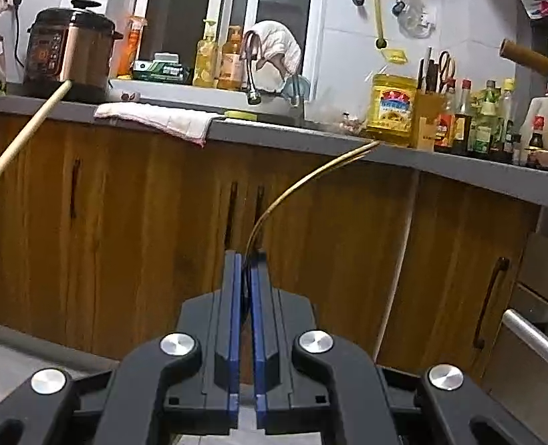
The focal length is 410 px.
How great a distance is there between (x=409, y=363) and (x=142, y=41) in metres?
1.494

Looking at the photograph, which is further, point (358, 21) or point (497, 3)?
point (358, 21)

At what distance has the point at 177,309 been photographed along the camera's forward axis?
1033mm

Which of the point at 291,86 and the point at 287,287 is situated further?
the point at 291,86

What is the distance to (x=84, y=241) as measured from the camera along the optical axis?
981mm

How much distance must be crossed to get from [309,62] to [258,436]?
1.308 meters

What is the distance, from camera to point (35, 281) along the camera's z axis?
1.008 meters

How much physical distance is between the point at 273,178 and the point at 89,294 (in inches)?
22.85

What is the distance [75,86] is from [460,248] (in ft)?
3.370

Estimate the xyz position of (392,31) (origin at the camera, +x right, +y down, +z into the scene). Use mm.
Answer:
(459, -700, 1379)

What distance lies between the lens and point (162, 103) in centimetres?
138.9

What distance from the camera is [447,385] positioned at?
71 millimetres

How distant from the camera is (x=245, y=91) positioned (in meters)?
1.474

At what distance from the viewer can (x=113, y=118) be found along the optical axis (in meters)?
0.880

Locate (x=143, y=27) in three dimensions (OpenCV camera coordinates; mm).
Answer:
(-522, -778, 1461)

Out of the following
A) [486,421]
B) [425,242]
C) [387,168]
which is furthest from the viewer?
[387,168]

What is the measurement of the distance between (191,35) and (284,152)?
888 millimetres

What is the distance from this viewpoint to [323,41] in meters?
1.412

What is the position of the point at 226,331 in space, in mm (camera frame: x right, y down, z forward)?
(-10, 25, 90)

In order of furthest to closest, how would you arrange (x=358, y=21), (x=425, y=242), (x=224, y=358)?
(x=358, y=21), (x=425, y=242), (x=224, y=358)

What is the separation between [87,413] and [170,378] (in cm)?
1.8

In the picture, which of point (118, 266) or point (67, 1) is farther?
point (67, 1)

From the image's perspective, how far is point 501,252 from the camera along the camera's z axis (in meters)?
0.571
